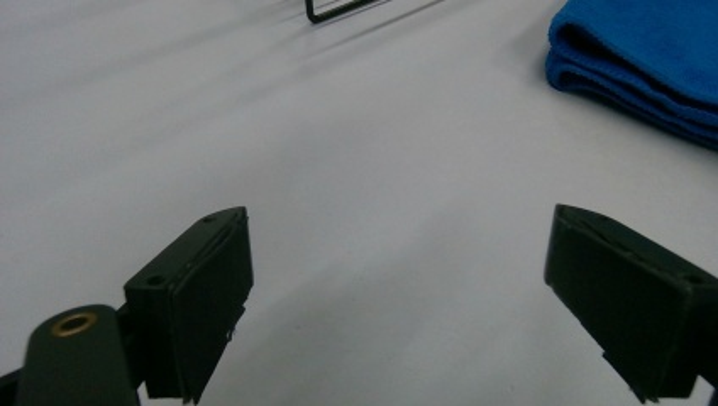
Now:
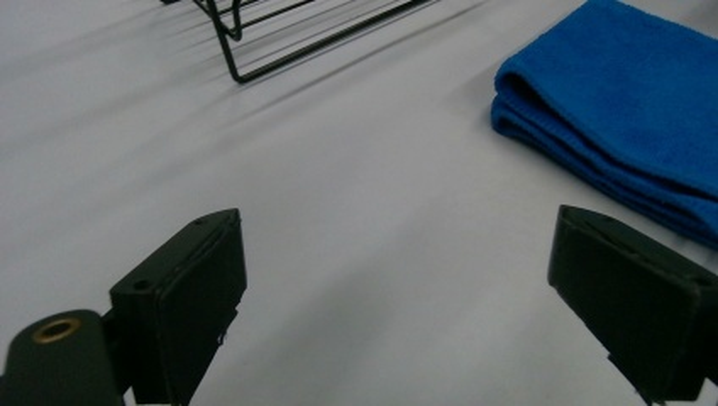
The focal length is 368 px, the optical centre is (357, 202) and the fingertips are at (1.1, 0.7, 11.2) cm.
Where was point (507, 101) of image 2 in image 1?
[566, 54]
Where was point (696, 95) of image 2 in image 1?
out of view
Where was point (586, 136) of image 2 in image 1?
[653, 77]
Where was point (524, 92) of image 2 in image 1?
[581, 43]
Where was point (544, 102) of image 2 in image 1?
[606, 48]
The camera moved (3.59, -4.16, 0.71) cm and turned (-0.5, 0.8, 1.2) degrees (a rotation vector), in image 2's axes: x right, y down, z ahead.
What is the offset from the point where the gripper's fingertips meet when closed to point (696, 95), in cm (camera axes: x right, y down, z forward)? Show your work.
Same point in image 1: out of view, so can't triangulate
Depth ≈ 20.0 cm
Right of the camera ≈ 18.6 cm
Down from the camera ≈ -5.9 cm
Offset = (right, down, depth) - fingertips = (18.6, -5.9, 20.0) - (1.1, 0.7, 11.2) = (17.5, -6.6, 8.8) cm
Would the fingertips close on that exact spot? no
